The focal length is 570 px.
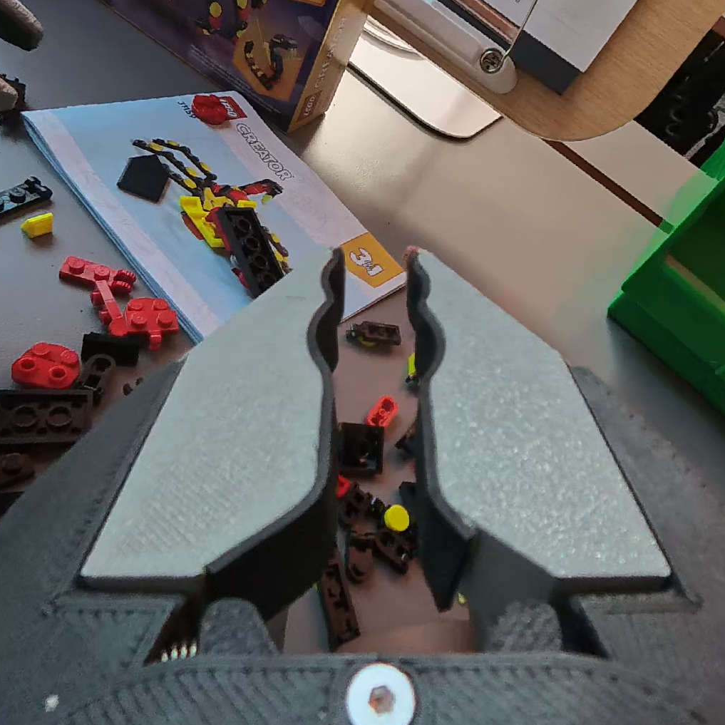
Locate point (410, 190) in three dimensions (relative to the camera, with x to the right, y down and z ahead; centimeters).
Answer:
(2.7, -9.5, 30.5)

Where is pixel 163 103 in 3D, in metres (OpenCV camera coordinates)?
(-0.089, -0.118, 0.253)

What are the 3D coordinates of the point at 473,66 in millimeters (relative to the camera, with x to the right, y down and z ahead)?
(56, -147, 269)

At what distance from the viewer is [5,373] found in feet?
0.557

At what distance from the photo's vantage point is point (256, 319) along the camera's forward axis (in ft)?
0.347

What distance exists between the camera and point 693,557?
0.067 m

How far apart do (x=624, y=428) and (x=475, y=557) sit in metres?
0.031

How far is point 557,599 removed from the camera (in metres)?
0.065

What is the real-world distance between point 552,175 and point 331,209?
0.673 ft

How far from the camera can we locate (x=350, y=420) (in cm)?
20.9

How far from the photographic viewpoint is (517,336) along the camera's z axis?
0.332 feet

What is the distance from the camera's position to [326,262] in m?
0.123

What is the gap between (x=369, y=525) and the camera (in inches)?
7.41

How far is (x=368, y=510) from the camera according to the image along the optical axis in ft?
0.622
